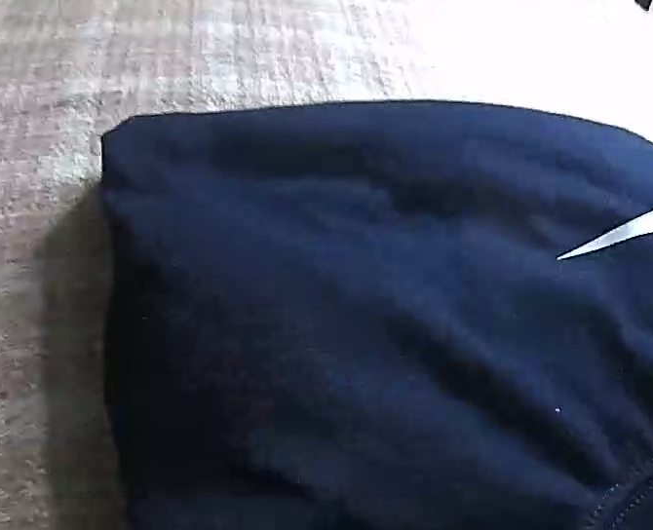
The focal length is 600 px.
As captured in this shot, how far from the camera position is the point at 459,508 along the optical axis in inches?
4.23

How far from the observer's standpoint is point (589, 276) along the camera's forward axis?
0.145 m

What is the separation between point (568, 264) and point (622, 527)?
2.66 inches

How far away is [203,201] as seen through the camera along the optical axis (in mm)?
135

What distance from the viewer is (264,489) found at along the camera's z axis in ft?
0.342

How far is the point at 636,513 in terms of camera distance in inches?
4.45

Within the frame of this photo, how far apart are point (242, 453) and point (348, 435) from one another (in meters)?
0.021

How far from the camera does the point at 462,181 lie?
0.152 m

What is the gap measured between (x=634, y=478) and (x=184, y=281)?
10.9cm

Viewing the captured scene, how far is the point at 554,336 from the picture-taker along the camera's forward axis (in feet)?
0.435

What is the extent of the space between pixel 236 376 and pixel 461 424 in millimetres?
46

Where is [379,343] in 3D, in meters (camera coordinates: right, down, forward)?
(0.011, 0.016, 0.122)

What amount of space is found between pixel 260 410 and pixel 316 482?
17 millimetres

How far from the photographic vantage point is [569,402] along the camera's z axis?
123mm

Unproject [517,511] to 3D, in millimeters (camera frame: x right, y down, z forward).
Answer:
(38, 49, 109)

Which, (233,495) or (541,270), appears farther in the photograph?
(541,270)

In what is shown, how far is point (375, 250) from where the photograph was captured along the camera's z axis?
13.7cm

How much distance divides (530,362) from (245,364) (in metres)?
0.062

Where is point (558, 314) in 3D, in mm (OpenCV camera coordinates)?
(55, 11, 136)

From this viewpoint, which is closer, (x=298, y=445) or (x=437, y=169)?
(x=298, y=445)

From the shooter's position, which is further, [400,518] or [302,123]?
[302,123]
